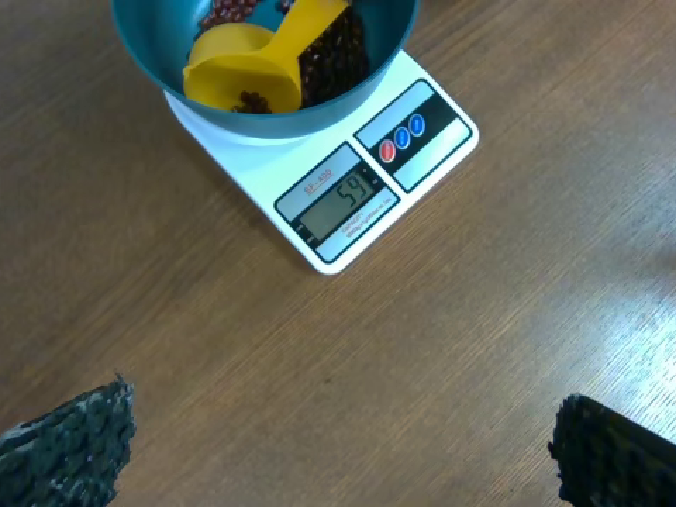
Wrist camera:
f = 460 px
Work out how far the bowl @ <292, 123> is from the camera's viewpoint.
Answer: About 0.249 metres.
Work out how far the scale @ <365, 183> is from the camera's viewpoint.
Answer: About 0.314 metres.
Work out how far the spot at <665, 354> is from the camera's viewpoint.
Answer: About 0.304 metres.
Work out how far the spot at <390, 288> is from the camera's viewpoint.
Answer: About 0.315 metres.
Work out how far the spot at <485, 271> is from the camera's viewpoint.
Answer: About 0.318 metres.
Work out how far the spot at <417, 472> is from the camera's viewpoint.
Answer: About 0.290 metres.
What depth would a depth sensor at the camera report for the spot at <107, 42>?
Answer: About 0.361 metres.
